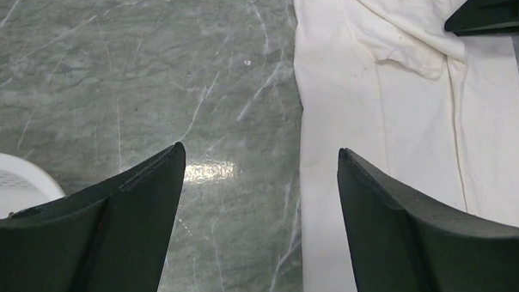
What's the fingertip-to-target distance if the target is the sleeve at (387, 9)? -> 0.321 m.
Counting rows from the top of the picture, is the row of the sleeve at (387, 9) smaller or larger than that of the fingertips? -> Smaller.
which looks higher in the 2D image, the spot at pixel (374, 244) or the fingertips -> The fingertips.
